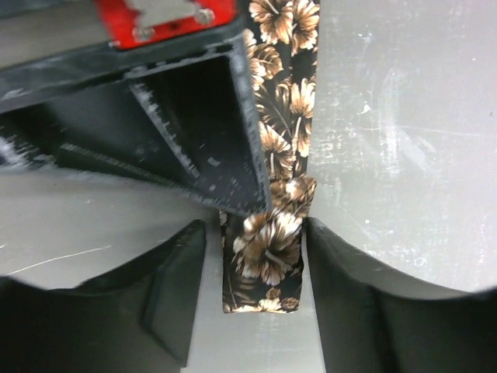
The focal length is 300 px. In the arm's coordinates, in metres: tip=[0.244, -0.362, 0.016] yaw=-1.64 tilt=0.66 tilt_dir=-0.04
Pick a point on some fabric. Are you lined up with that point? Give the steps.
Fabric: at (261, 244)
Going straight down, the gripper lands at: (254, 226)
Error right in the picture ≈ 0.003 m
Error up in the picture ≈ -0.003 m
Picture right, in the arm's axes = (cos(yaw), sin(yaw)) = (cos(-1.64), sin(-1.64)) = (-0.069, -0.998)
Picture up, in the arm's axes = (-sin(yaw), cos(yaw)) = (0.998, -0.069)
Move = error right * picture right + error up * picture up = 0.003 * (-0.069, -0.998) + (-0.003) * (0.998, -0.069) = (-0.003, -0.003) m
Target = tip + move = (0.244, -0.362) + (-0.003, -0.003) = (0.241, -0.365) m
Distance to move = sqrt((-0.003)^2 + (-0.003)^2) = 0.004 m
Lined up (within 0.02 m)? 0.004 < 0.02, so yes
